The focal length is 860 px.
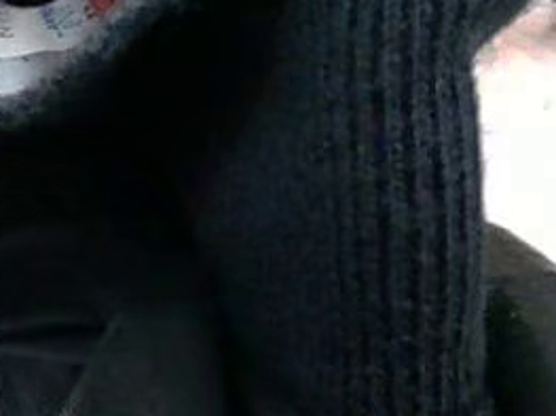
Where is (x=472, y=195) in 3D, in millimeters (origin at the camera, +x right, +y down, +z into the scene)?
(14, -1, 61)

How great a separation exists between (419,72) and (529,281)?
0.028 m

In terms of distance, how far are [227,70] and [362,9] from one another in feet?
0.039

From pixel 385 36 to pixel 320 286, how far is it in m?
0.019

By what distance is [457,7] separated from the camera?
0.060 m

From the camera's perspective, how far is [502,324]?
72mm

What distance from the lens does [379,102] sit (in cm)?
5.8

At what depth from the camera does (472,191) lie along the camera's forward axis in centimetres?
6.1

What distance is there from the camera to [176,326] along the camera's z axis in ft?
0.245

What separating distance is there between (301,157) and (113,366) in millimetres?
24

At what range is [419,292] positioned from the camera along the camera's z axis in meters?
0.062

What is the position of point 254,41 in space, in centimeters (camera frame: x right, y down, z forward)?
(-0.2, -1.2, 6.2)

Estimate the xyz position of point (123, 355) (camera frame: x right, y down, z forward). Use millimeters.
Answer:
(-13, 12, 70)

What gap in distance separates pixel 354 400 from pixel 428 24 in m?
0.028

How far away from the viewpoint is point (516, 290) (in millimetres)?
76

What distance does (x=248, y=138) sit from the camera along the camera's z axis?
64 millimetres

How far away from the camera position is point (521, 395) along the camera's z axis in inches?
2.56
